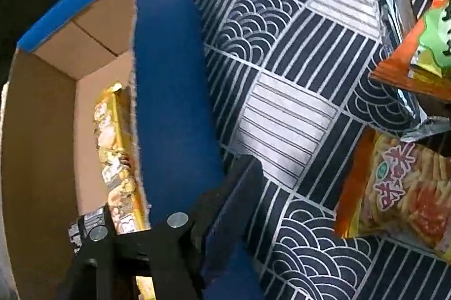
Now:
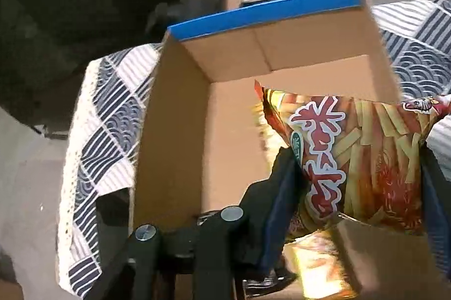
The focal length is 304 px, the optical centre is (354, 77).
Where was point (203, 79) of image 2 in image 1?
[68, 79]
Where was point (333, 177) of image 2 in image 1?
moved
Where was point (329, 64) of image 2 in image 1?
hidden
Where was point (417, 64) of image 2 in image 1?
[248, 13]
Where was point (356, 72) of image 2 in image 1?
hidden
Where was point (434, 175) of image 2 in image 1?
on the gripper
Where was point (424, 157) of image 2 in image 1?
on the gripper
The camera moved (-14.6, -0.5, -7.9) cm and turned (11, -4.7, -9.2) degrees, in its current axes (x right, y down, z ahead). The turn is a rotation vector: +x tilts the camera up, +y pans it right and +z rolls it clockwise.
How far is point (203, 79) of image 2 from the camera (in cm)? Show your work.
Same point in image 1: (68, 79)
Lens distortion: too large to triangulate
Depth ≈ 35.8 cm
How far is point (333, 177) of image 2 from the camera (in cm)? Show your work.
Same point in image 1: it moved, so can't triangulate
Depth ≈ 9.8 cm
